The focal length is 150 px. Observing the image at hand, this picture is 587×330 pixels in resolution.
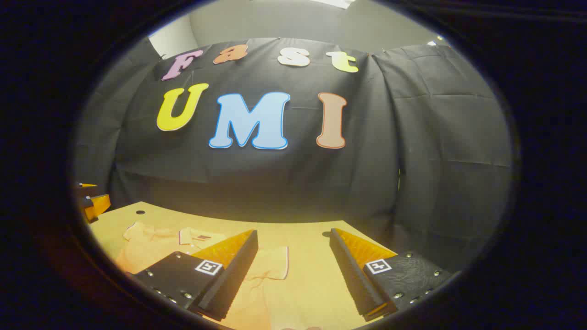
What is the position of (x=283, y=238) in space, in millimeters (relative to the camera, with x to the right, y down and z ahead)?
(-38, 275, 463)

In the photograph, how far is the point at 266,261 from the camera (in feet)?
1.042

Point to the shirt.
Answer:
(151, 245)

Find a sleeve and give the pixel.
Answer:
(275,261)

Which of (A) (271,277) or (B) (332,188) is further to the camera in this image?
(B) (332,188)

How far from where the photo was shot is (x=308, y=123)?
62.4 centimetres

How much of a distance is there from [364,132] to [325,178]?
336 mm

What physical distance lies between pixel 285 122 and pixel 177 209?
0.715m

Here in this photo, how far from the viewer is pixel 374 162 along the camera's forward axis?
64.1 centimetres

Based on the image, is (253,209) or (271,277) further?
(253,209)

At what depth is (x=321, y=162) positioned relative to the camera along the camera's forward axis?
25.32 inches

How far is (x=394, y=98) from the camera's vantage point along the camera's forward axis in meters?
0.604

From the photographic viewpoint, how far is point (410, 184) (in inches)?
20.58

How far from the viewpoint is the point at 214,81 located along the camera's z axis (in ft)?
1.903

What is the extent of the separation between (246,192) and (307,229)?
0.306 meters

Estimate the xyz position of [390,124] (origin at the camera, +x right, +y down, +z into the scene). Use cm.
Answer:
(51.2, -27.0, 63.1)

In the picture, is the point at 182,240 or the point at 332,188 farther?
the point at 332,188

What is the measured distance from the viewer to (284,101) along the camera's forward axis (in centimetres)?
61.8

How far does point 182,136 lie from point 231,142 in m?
0.272
